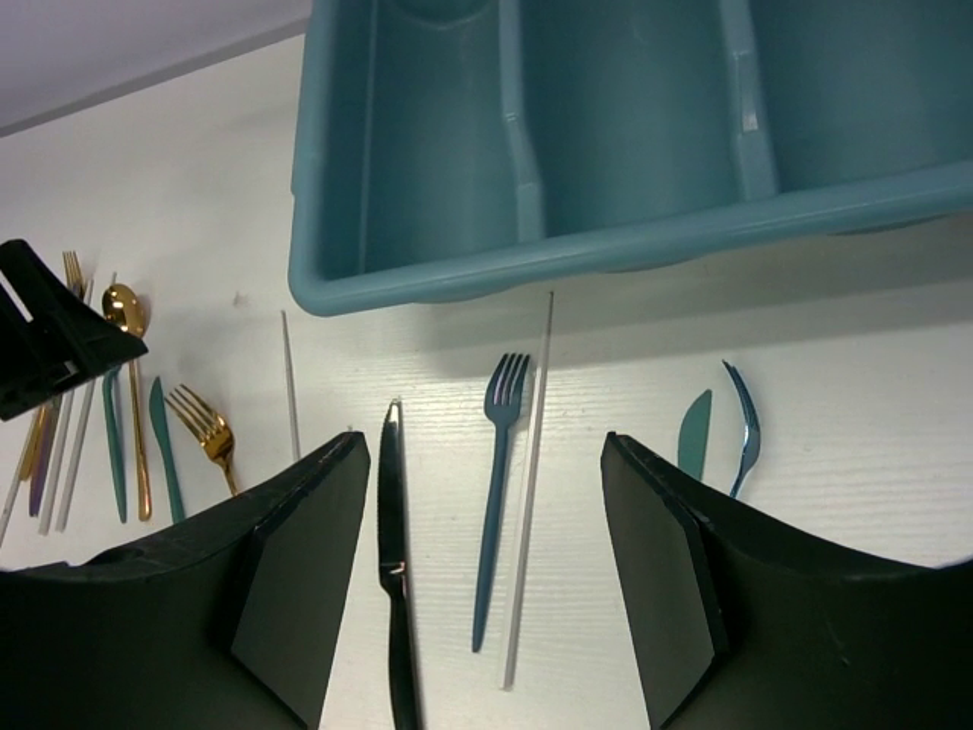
<question>Which is the shorter reach from the fingertips, the teal knife at (694, 434) or the black knife at (393, 533)?
Options: the teal knife | the black knife</question>
<answer>the teal knife</answer>
<question>Give the distance from the end effector fingertips to the blue fork at (502, 402).
Options: 45 cm | 22 cm</question>
<answer>22 cm</answer>
